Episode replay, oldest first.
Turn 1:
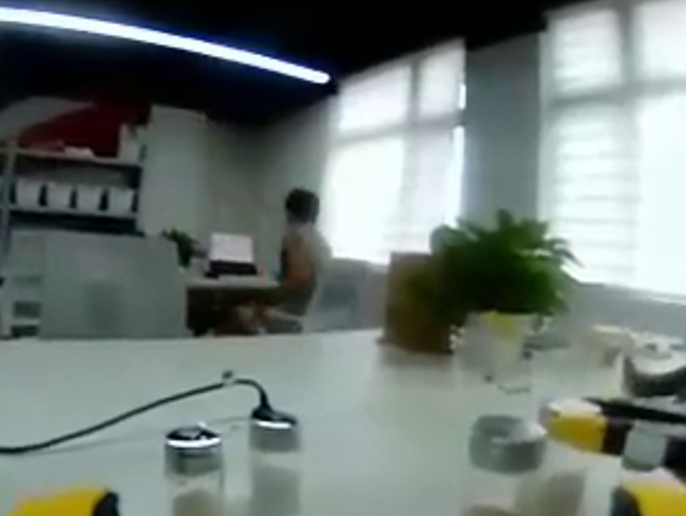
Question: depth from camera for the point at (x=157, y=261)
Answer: 1.55 meters.

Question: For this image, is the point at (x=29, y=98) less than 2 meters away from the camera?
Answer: No.

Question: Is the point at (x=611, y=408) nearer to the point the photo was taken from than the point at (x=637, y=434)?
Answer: No.

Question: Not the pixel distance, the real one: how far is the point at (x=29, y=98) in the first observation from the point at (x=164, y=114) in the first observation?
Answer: 1.57 meters.

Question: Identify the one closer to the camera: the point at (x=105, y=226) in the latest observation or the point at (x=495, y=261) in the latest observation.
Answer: The point at (x=495, y=261) in the latest observation.

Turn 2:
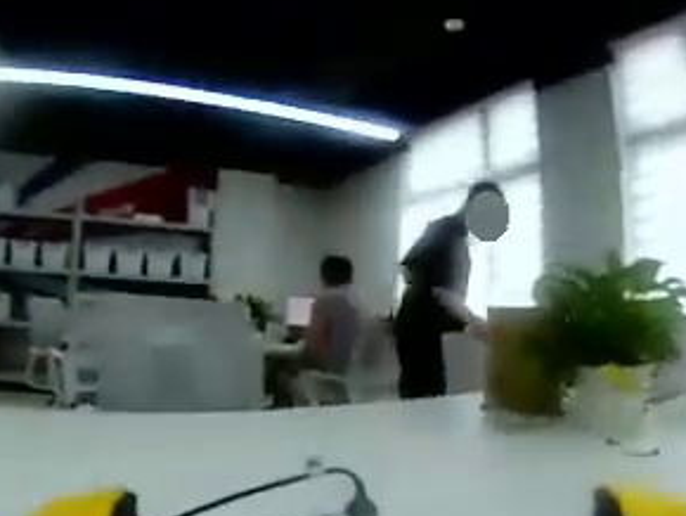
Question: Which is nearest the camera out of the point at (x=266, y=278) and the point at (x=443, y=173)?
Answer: The point at (x=443, y=173).

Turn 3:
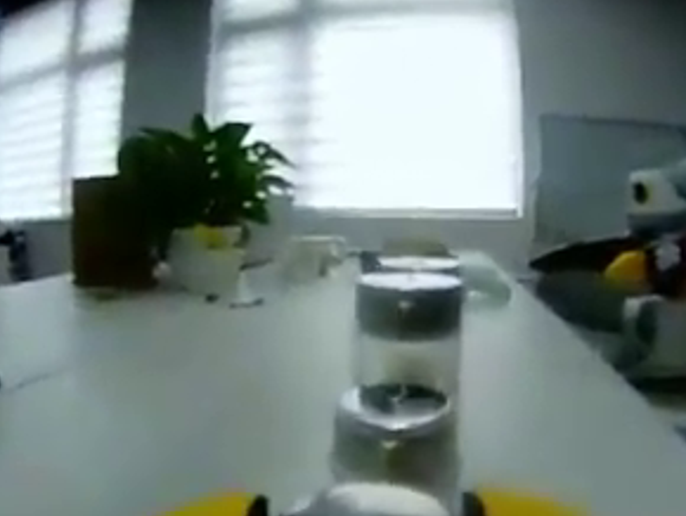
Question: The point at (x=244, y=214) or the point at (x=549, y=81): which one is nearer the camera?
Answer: The point at (x=244, y=214).

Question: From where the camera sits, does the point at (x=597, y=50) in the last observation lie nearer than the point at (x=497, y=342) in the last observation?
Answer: No.

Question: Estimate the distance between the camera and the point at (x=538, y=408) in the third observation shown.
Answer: 0.37 meters.

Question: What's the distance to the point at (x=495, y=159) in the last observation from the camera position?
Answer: 2.41 meters.

